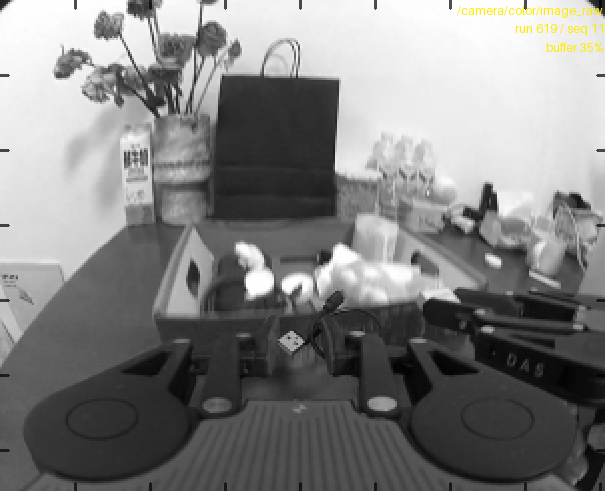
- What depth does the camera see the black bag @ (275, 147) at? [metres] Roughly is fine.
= 0.57
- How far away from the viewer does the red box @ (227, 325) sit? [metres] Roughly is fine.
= 0.20
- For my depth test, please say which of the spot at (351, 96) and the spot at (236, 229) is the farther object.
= spot at (351, 96)
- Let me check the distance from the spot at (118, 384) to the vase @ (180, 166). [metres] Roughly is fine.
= 0.56
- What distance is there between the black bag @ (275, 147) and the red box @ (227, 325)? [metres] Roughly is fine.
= 0.46
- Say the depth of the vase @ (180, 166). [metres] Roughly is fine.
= 0.54
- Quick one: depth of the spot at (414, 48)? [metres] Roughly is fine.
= 0.59
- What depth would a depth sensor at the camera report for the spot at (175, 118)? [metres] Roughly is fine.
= 0.49
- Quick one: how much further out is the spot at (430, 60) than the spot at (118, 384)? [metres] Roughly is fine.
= 0.55
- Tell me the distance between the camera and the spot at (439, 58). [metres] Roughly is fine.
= 0.61
